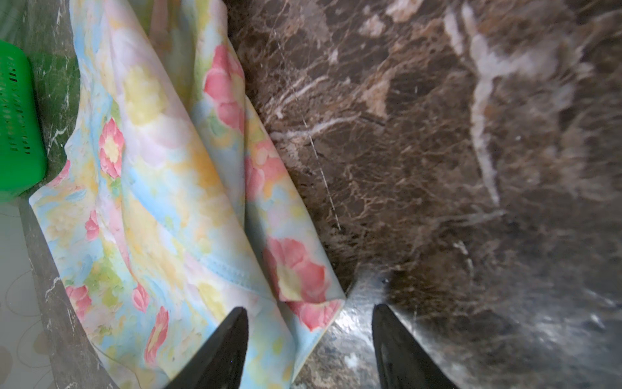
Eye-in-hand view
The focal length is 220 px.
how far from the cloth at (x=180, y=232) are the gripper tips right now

7.3cm

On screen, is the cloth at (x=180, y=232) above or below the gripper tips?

above

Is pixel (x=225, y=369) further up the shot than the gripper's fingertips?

no

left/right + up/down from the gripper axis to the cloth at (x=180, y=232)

left 6.4cm, up 2.4cm

